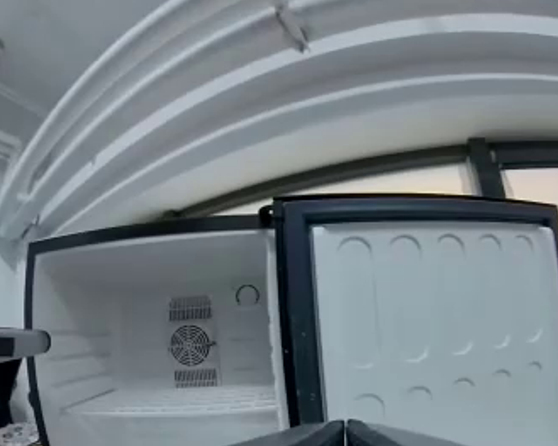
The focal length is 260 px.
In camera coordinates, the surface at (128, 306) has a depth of 20.5 inches.
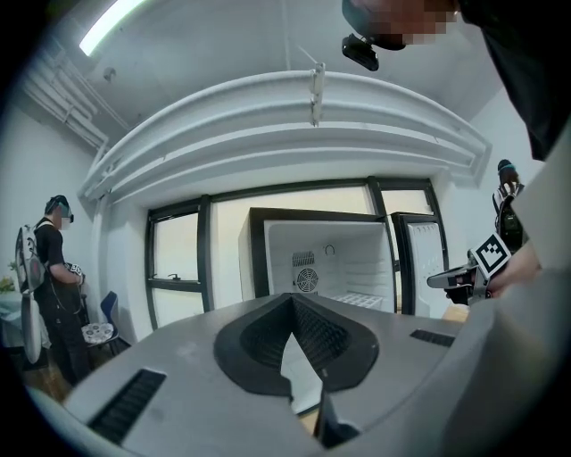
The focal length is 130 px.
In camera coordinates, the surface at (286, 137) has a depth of 36.8 inches.
